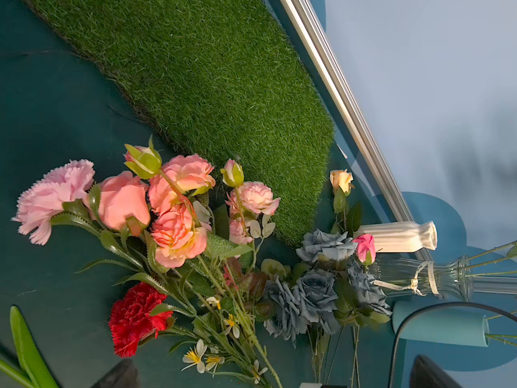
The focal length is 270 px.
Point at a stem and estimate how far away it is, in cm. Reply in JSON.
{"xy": [17, 375], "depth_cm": 22.0}
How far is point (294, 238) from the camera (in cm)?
46.7
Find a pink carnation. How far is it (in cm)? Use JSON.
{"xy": [66, 183], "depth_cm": 21.9}
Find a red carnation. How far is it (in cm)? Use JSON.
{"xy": [131, 322], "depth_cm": 24.2}
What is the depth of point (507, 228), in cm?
65.8
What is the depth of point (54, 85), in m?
0.26
